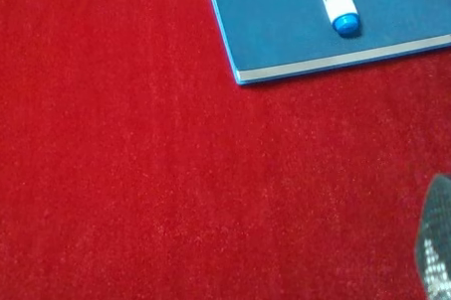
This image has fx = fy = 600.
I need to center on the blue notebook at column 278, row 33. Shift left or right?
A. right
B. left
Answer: A
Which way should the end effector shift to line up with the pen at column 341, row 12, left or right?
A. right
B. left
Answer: A
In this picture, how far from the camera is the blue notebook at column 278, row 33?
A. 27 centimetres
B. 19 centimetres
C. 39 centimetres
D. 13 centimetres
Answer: C
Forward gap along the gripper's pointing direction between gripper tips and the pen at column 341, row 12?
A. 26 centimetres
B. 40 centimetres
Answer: A
